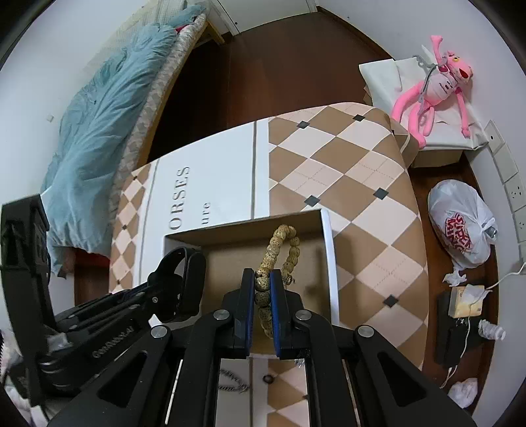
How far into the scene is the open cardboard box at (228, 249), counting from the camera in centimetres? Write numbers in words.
twenty-six centimetres
